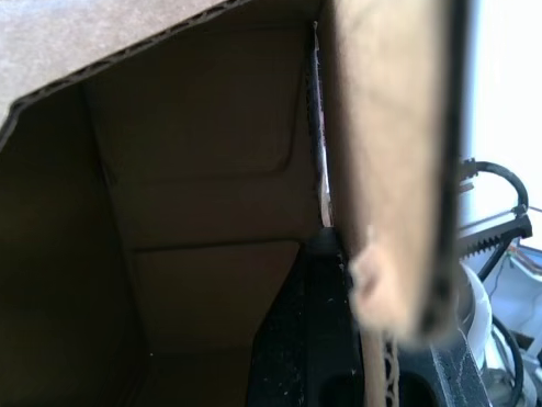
| pixel (256, 402) ↔ pixel (270, 373) distance (cm) | 0.4 |
| pixel (323, 305) z-depth (cm) | 6.8 |
| farther object (pixel (256, 402) | pixel (145, 313)) | pixel (145, 313) |
| line length pixel (227, 2) to pixel (145, 313) (cm) | 13.8 |
| distance from pixel (323, 305) to pixel (384, 121) (cm) | 3.0 |
| camera-to-pixel (227, 2) distance (cm) | 5.7 |
